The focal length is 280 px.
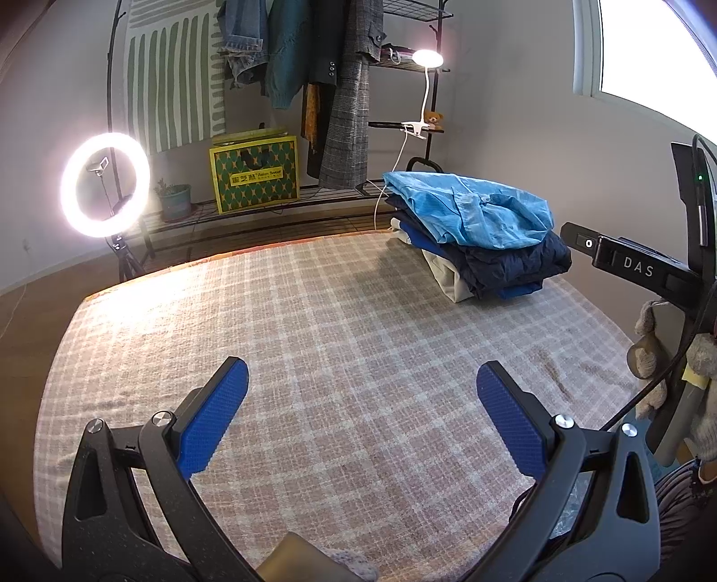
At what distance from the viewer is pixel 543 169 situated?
1.033 metres

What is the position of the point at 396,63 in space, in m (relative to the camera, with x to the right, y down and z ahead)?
(0.149, -0.906, 0.845)

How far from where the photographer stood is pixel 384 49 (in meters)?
0.803

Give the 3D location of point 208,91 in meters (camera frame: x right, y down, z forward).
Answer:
(-0.572, -0.738, 0.731)

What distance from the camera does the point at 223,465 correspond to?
23.8 cm

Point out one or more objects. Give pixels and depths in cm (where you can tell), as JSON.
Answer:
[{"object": "dark navy padded jacket", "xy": [515, 264], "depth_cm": 40.9}, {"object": "checked cloth", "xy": [336, 358], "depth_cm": 38.0}, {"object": "ring light", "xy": [105, 179]}, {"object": "light blue jacket", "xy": [470, 210], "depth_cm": 45.0}]

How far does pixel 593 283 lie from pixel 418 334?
1.041 meters

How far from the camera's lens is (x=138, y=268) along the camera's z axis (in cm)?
60.2

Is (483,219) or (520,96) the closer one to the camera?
(483,219)

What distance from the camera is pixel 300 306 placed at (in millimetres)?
462

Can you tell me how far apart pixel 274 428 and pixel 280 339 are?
0.146 metres

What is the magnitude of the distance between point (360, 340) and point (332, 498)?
23.2 centimetres

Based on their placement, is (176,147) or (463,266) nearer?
(463,266)

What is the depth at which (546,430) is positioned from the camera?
6.3cm

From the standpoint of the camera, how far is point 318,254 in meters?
0.597

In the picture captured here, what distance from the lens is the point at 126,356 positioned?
1.117 ft

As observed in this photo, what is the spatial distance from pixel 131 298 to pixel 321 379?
1.574ft

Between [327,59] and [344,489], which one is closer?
[344,489]
